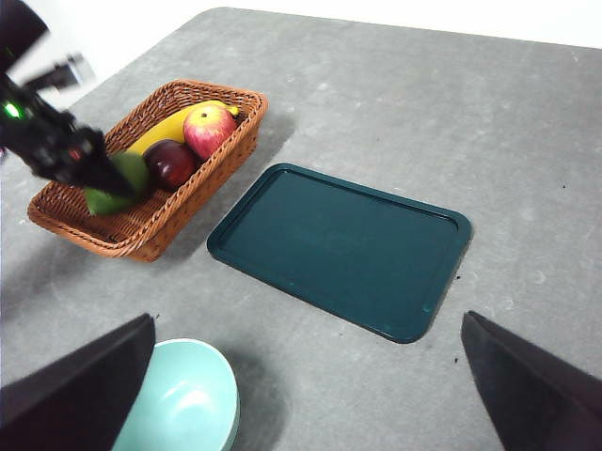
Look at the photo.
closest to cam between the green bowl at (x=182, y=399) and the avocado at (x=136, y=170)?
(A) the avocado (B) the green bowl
(B)
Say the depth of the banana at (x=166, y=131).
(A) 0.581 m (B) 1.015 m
(A)
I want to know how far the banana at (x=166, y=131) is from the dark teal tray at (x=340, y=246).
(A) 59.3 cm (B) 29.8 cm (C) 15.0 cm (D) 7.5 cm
(B)
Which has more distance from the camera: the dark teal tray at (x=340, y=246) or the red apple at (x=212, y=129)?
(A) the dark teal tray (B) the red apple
(B)
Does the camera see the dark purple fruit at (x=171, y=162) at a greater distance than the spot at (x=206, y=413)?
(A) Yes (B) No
(A)
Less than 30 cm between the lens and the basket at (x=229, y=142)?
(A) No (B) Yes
(A)
